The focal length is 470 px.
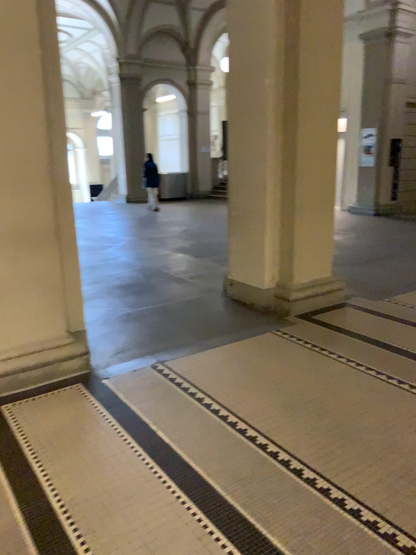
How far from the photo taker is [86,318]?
4.28m

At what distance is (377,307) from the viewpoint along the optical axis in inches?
171

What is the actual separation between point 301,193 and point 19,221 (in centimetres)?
245

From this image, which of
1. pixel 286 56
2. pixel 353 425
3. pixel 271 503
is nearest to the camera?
pixel 271 503

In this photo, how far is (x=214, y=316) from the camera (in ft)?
14.1

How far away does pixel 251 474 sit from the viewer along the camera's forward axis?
209 cm

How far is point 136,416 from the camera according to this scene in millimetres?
2590

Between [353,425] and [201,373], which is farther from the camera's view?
[201,373]

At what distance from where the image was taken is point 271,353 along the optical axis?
3445 mm

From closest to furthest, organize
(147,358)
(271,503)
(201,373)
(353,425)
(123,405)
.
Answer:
(271,503) → (353,425) → (123,405) → (201,373) → (147,358)

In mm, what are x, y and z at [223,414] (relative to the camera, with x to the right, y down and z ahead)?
(80, 770, 2596)

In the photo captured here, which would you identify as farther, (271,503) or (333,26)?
(333,26)

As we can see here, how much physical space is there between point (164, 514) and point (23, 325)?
1.61m

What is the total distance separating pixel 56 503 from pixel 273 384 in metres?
1.47

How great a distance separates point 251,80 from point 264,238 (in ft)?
4.63

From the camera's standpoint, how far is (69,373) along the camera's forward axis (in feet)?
10.1

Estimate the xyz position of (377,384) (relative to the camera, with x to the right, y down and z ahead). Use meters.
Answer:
(1.06, 0.68, 2.93)

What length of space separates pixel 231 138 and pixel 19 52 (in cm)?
216

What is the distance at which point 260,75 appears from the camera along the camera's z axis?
4.05 m

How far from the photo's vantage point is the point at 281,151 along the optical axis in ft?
13.6

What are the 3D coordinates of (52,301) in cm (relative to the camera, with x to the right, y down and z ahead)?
(-103, 17, 305)

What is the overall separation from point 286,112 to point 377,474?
10.00ft
